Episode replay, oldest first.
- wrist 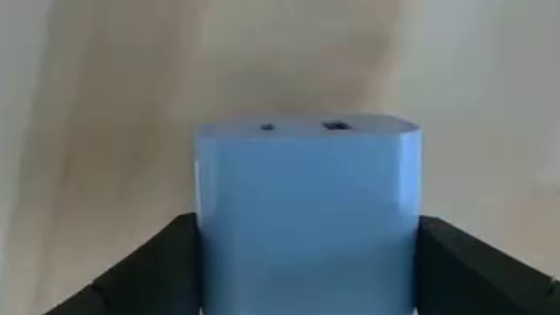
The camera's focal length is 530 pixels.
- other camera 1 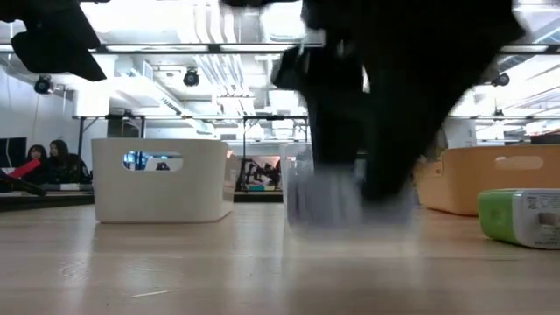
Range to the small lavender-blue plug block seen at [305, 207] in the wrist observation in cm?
9.3 cm
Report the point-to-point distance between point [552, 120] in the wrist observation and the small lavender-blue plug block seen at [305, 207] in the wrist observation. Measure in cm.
8.0 cm
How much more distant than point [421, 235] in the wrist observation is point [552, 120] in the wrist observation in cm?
3.7 cm
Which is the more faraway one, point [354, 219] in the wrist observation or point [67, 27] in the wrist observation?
point [67, 27] in the wrist observation
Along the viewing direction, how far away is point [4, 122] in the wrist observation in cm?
12.2 cm
